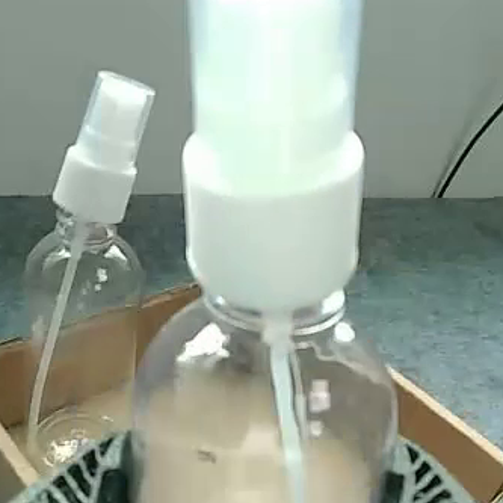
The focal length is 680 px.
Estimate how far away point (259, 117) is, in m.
0.074
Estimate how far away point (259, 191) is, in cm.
7.7
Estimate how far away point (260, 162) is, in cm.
7.6
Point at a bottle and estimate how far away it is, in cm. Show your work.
Pixel: (82, 274)
Opposite edges: (26, 268), (142, 274)
Span in the image = √((142 - 26)² + (274 - 268)²) = 116 px
Actual span ≈ 3.9 cm
Depth = focal length × actual span / span in the image = 680 × 3.9 / 116 = 22.9 cm
